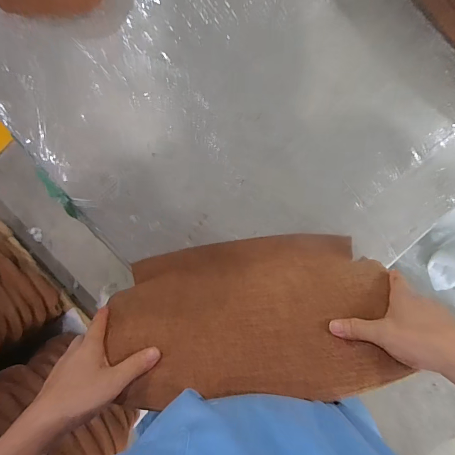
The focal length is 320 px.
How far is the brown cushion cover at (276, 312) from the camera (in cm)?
45.3
